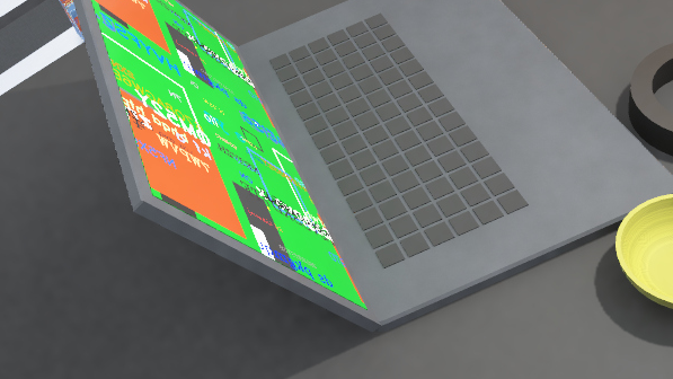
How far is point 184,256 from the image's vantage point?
632 millimetres

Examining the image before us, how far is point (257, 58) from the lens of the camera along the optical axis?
0.754 meters

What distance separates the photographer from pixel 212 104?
1.925 ft

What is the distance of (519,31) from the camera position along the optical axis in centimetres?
70.6

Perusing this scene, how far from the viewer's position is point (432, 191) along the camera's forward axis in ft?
1.996

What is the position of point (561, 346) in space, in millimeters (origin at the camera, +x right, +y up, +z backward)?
(141, -99, -522)

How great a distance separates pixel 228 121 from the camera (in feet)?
1.931

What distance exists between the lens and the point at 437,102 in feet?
2.192

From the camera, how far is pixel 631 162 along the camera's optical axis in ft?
1.938

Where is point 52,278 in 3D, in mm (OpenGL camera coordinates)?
(-227, -71, -644)

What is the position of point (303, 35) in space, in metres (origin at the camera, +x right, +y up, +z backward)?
(-0.030, 0.142, -0.762)

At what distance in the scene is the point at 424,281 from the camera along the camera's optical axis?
0.559 meters
